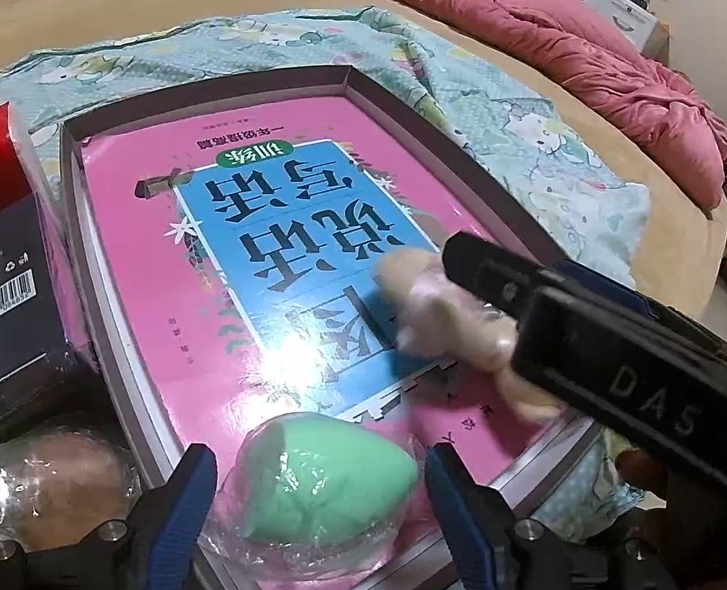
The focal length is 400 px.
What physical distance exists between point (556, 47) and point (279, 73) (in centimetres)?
53.4

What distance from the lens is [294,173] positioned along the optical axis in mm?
232

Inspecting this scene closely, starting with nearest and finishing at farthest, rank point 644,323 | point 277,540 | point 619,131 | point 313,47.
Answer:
point 644,323, point 277,540, point 313,47, point 619,131

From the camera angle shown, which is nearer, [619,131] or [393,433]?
[393,433]

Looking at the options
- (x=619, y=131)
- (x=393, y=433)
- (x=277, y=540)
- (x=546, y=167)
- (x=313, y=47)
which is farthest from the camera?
(x=619, y=131)

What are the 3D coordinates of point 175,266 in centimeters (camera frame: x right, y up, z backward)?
(-8.8, 1.6, -17.4)

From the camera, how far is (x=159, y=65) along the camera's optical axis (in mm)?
301

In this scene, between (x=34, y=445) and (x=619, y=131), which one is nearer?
(x=34, y=445)

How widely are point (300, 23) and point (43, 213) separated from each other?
1.551ft

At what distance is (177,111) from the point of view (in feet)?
0.773

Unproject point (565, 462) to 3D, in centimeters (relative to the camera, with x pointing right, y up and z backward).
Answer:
(8.9, -6.8, -14.6)

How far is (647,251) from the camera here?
12.26 inches

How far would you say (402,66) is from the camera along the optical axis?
39.5cm

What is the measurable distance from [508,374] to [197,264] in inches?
5.83

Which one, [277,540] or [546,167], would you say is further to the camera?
[546,167]

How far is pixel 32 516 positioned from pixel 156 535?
45 mm

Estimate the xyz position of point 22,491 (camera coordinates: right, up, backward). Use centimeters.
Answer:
(-8.9, -4.9, -6.7)

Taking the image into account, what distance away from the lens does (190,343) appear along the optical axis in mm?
154

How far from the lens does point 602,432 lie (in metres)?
0.173

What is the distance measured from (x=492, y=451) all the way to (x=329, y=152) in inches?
8.01

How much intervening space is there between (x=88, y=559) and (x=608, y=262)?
318 millimetres

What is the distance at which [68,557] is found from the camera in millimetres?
52

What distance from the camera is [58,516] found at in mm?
73
